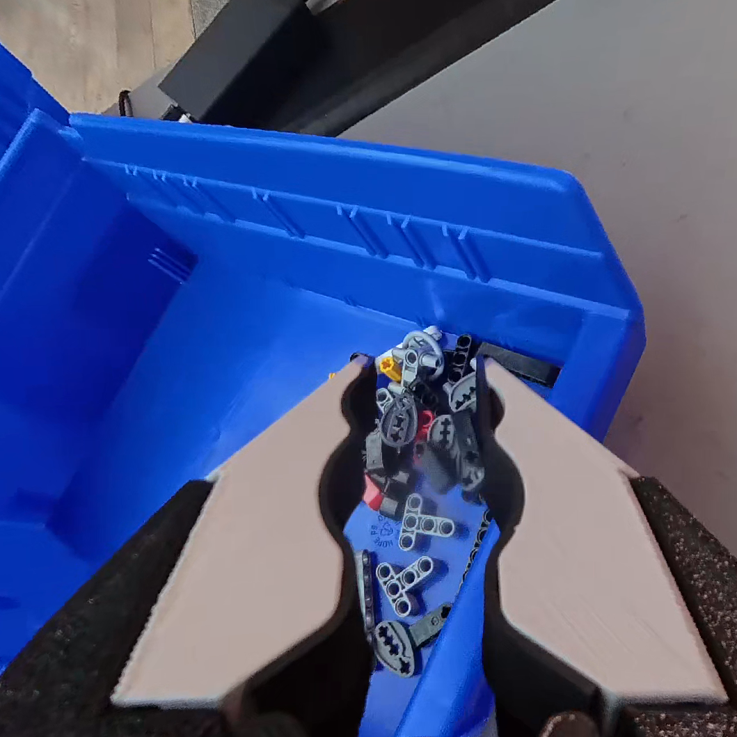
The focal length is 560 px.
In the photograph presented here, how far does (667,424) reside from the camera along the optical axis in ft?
0.64

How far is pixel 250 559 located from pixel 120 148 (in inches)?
9.93

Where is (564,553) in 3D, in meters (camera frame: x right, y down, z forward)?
(0.029, 0.027, 0.076)

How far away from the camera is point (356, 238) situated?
225 mm

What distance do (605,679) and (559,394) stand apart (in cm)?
11.8

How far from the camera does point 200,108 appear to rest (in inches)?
15.41

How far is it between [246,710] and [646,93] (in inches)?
11.51

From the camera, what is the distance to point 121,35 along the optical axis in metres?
2.31

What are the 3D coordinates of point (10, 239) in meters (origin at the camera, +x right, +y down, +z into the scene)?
(-0.170, -0.059, 0.305)

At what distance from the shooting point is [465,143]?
0.989 feet

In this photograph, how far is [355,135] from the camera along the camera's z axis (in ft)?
1.14

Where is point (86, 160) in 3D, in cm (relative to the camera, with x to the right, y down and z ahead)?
(-13.9, -10.3, 32.0)

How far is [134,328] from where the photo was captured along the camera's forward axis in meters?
0.36

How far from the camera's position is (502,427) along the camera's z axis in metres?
0.10

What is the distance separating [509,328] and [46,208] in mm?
242

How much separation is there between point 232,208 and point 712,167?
8.18 inches

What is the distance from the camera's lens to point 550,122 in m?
0.28
